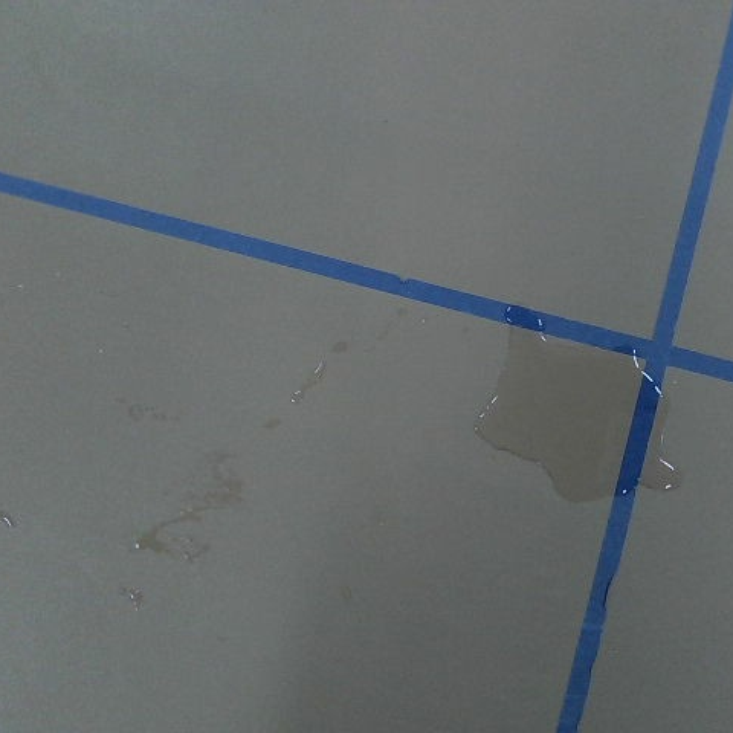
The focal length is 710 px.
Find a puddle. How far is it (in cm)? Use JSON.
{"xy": [571, 429], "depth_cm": 34.9}
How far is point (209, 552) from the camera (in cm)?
34.9
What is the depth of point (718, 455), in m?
0.34
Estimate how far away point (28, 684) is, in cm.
34.5
